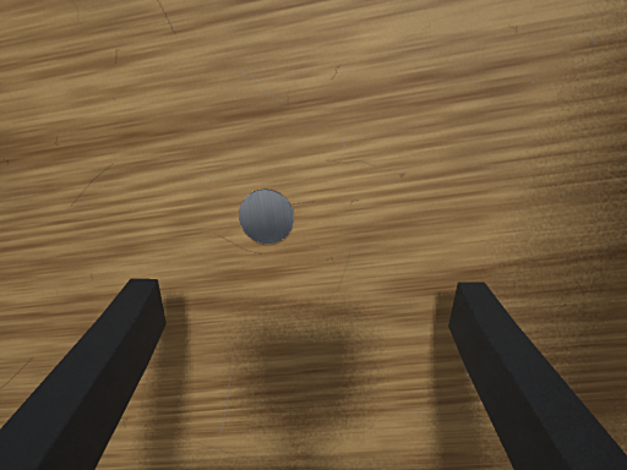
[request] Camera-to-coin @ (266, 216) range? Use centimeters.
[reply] 17.9 cm
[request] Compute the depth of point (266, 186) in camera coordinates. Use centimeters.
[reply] 17.7 cm
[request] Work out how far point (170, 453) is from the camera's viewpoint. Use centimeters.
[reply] 22.2 cm
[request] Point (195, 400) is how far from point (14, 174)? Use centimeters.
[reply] 13.1 cm
